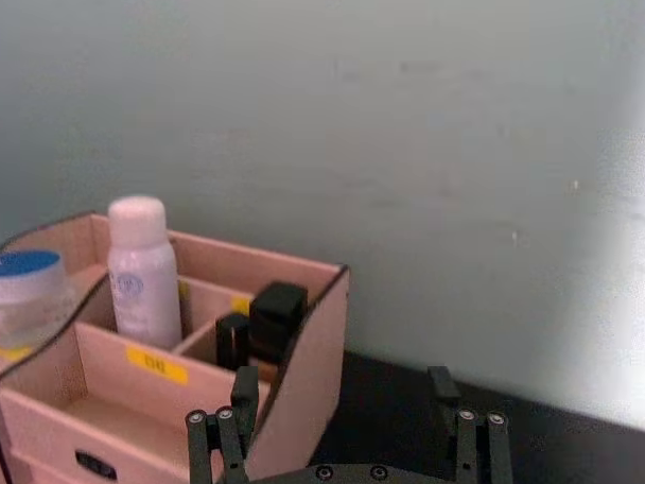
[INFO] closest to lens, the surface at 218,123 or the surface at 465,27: The surface at 465,27
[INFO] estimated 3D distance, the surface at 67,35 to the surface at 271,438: 48.5 centimeters
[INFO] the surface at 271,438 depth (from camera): 23.6 centimeters
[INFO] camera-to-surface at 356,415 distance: 36.7 centimeters
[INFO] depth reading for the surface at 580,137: 32.6 centimeters
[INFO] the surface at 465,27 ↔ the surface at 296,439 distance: 33.5 centimeters
